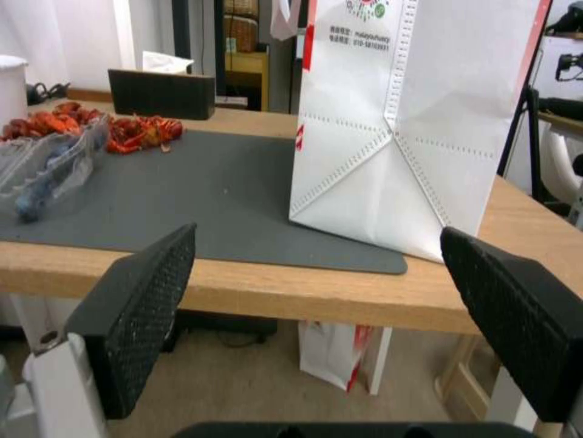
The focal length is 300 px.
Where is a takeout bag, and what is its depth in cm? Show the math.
Position in the image: (412, 83)
Edges: (299, 112), (507, 131)
Size in the image = sqrt((507 - 299)^2 + (131 - 112)^2) = 209 px
Actual size: about 19.8 cm
Distance = focal length * actual size / size in the image = 300 * 19.8 / 209 = 28.4 cm
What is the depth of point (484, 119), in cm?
26.9
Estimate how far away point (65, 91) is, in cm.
82.2
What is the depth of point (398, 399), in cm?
110.9
